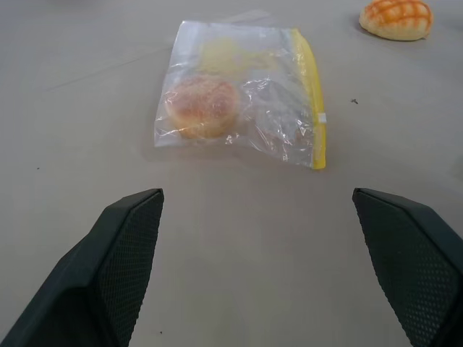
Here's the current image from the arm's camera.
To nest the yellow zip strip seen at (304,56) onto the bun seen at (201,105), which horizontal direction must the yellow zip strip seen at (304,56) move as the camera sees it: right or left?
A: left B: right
A

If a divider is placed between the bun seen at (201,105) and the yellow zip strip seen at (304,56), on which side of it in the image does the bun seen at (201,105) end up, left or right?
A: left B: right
A

